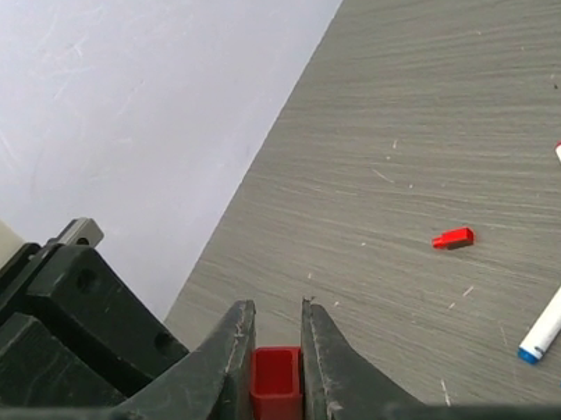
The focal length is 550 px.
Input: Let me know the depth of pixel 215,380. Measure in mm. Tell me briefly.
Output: Relative to the camera, pixel 215,380 sits at a depth of 89 mm.
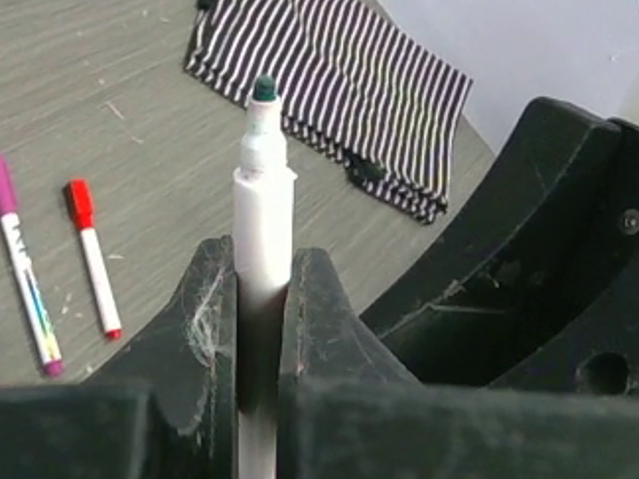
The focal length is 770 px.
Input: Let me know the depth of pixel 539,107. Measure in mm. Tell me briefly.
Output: Relative to the camera, pixel 539,107 sits at a depth of 181 mm.
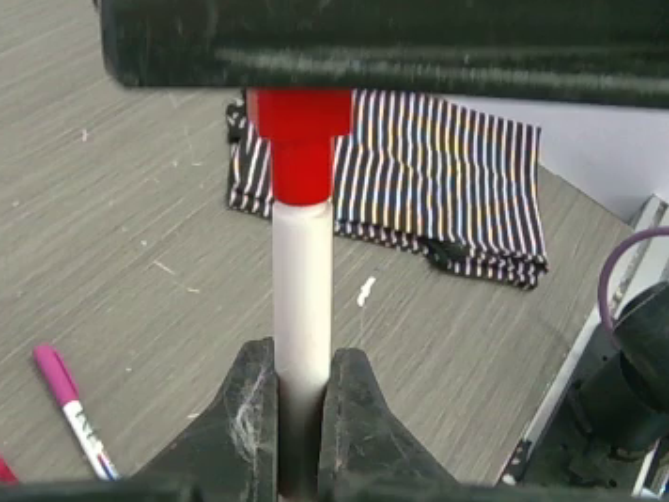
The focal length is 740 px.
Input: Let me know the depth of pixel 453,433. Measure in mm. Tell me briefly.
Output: Relative to the camera, pixel 453,433 sits at a depth of 499 mm.
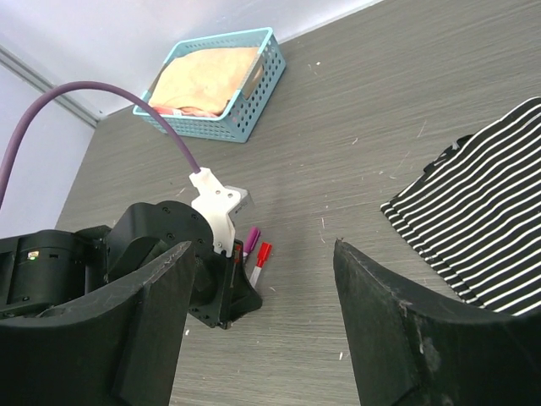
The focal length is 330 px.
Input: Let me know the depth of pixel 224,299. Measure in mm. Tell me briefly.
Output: Relative to the camera, pixel 224,299 sits at a depth of 359 mm.
